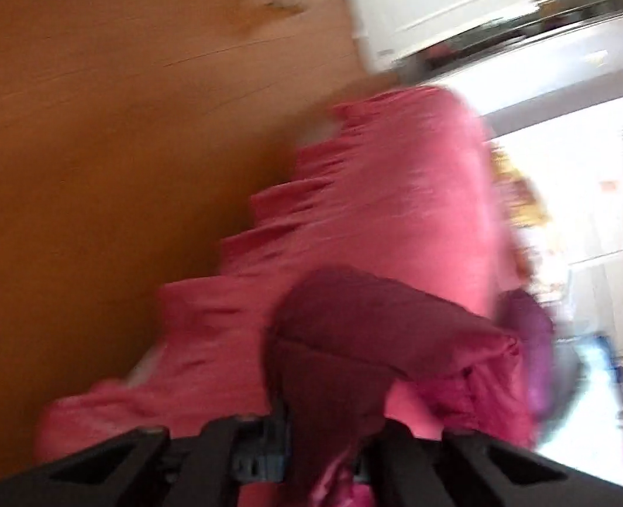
what depth is the point at 40,8 at
Round it. -> 0.63m
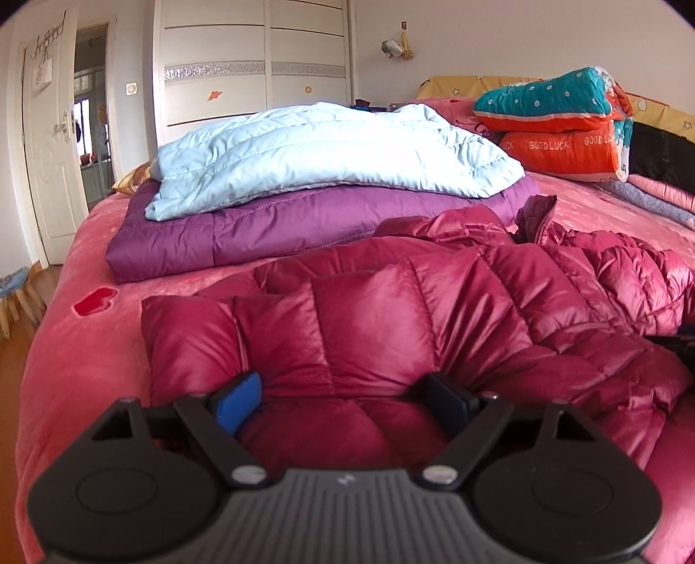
what depth is the point at 190,333 at
Round it. -> 0.12m
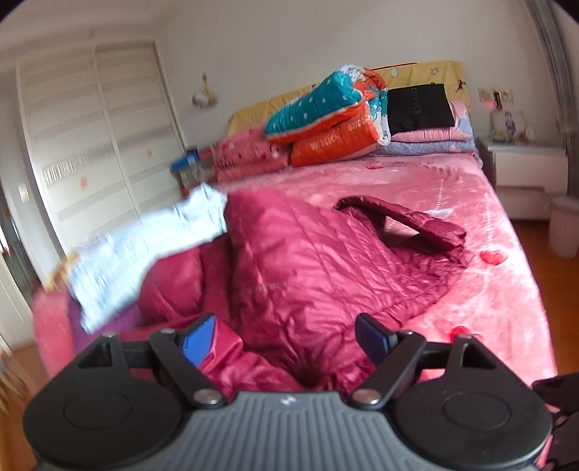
what depth is the point at 386,188 at
Round it. -> 0.79m
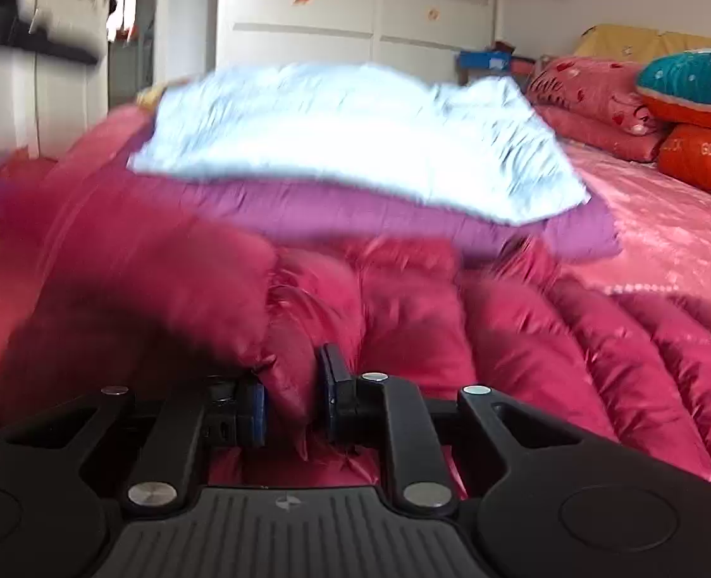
what depth is the point at 420,36 at
Round it. -> 2.20m
